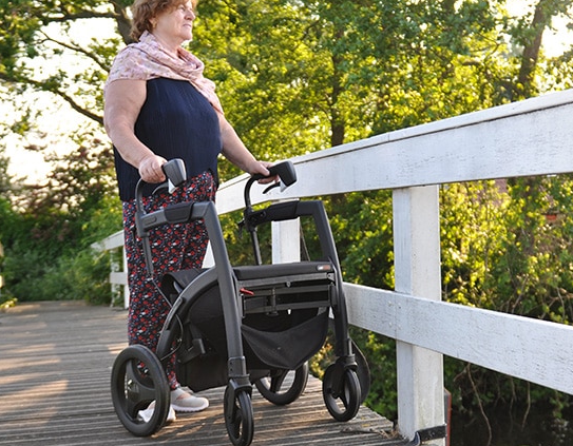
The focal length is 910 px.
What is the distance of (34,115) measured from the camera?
619 inches

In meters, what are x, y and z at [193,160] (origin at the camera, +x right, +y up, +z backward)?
(-0.32, 0.21, -3.07)

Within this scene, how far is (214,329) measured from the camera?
262cm

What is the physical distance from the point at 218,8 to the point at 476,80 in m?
4.26

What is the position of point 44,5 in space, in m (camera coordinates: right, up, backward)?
(-3.52, 3.17, -13.13)

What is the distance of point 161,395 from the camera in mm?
2718

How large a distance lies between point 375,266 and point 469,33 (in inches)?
111

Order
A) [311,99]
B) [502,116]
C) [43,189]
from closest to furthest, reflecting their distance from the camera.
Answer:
[502,116] → [311,99] → [43,189]

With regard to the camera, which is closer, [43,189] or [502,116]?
[502,116]

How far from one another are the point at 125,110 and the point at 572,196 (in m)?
6.40

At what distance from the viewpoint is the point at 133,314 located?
313 centimetres

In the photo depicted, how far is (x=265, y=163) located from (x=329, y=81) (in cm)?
962

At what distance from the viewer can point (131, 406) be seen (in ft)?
9.62

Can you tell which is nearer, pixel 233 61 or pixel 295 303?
pixel 295 303

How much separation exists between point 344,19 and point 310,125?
320 centimetres

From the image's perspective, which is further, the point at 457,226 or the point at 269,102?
the point at 269,102

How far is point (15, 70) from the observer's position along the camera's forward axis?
13.4 metres

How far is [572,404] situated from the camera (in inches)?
342

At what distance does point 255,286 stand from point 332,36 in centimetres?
913

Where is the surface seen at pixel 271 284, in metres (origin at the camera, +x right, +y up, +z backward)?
(-0.04, -0.18, -2.60)

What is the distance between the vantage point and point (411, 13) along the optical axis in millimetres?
9635

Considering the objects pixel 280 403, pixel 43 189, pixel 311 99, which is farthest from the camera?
pixel 43 189

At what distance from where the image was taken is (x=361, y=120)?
11937mm
